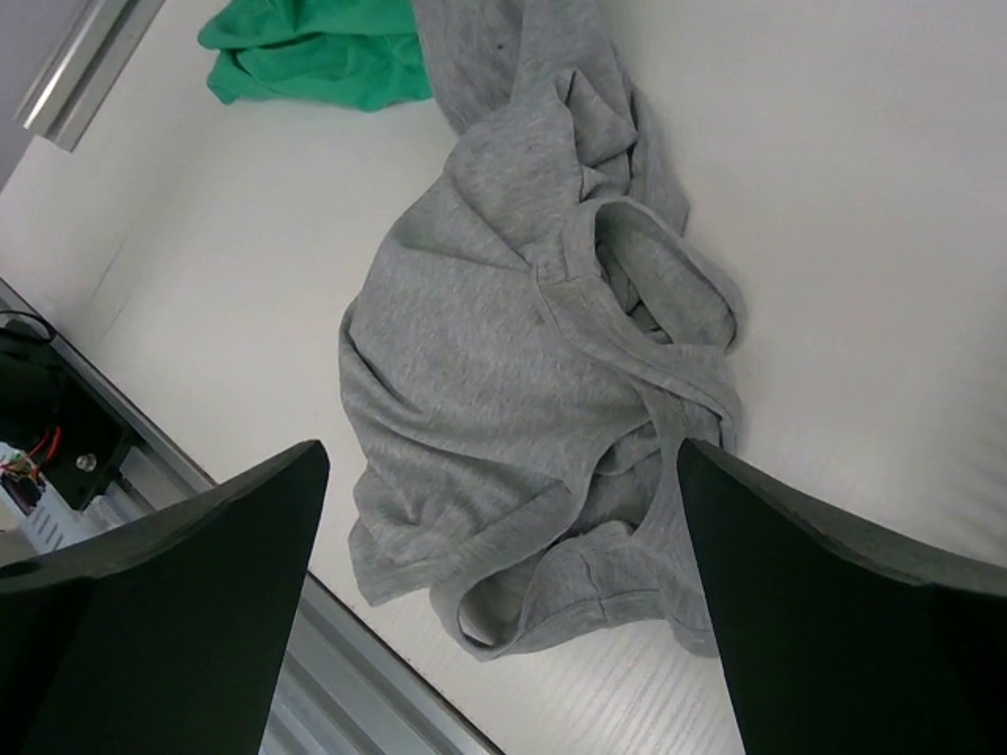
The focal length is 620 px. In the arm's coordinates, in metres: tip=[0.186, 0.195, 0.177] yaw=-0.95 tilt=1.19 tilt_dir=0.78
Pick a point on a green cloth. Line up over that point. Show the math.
Green cloth: pixel (351, 54)
Spot straight below the gripper: (631, 507)
Gap right in the picture ≈ -0.168 m
Gap up in the picture ≈ 0.310 m
Picture right, in the arm's axes = (cos(yaw), sin(yaw)) = (cos(-0.95), sin(-0.95)) = (0.582, -0.813)
Picture up, in the arm's axes = (-sin(yaw), cos(yaw)) = (0.813, 0.582)
Move = gap right × picture right + gap up × picture up = -0.168 × (0.582, -0.813) + 0.310 × (0.813, 0.582) = (0.154, 0.317) m
Goal = tip + move = (0.186, 0.195) + (0.154, 0.317) = (0.340, 0.512) m
Length of the move = √(0.154² + 0.317²) = 0.352 m
Lined up before moving (within 0.02 m)? 0.352 ≥ 0.02, so no
